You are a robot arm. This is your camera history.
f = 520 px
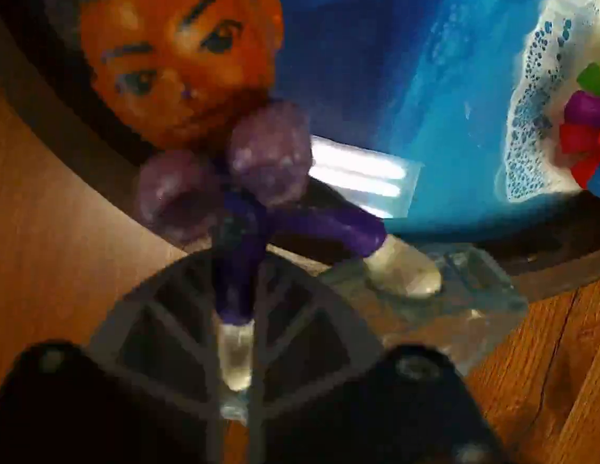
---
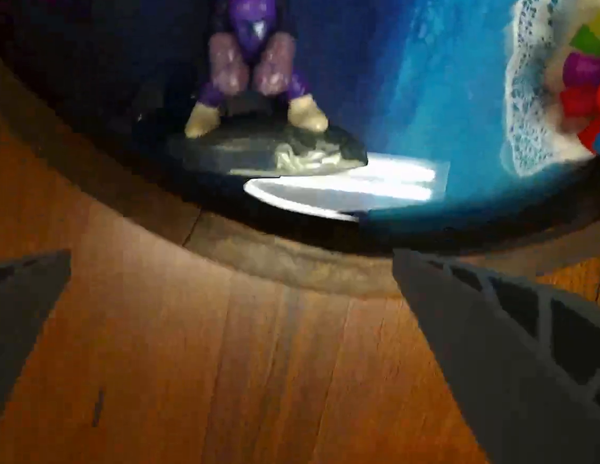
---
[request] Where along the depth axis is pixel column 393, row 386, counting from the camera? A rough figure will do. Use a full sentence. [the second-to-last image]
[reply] The distance from the camera to pixel column 393, row 386 comes out to 3 inches.
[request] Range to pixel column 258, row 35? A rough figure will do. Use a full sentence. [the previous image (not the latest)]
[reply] The camera sees pixel column 258, row 35 at a depth of 4 inches.
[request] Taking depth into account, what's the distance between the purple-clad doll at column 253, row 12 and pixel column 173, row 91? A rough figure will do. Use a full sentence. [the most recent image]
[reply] distance from the purple-clad doll at column 253, row 12 to pixel column 173, row 91 is roughly 2 inches
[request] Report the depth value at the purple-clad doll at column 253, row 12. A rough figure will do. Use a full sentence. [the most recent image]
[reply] The distance from the camera to the purple-clad doll at column 253, row 12 comes out to 6 inches.
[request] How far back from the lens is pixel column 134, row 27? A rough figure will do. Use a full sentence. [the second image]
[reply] The camera sees pixel column 134, row 27 at a depth of 7 inches.
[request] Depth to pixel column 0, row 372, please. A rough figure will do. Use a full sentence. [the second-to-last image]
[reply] The camera depth at pixel column 0, row 372 is 9 inches.
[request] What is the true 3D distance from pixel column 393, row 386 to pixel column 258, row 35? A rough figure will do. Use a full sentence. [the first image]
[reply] The vector from pixel column 393, row 386 to pixel column 258, row 35 has a length of 3 inches.
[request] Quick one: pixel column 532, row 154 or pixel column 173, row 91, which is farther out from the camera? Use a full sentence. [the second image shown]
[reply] Ranking pixel column 173, row 91 and pixel column 532, row 154 by depth, the farther comes out as pixel column 532, row 154.
